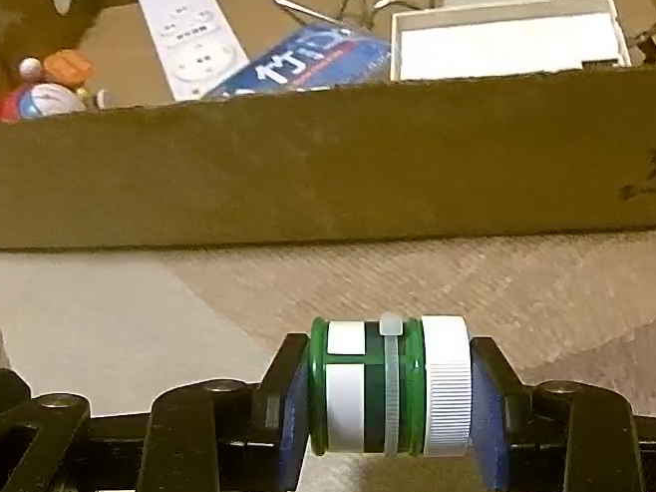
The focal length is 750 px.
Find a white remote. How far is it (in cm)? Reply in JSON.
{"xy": [199, 50], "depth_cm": 34.5}
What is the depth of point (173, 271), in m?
0.259
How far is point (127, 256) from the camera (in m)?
0.267
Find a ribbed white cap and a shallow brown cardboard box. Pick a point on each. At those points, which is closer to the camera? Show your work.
Ribbed white cap: at (449, 388), depth ~ 12.0 cm
Shallow brown cardboard box: at (648, 145), depth ~ 21.9 cm
Compare the depths: 12.0 < 21.9
Answer: ribbed white cap
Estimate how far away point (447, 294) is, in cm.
23.5
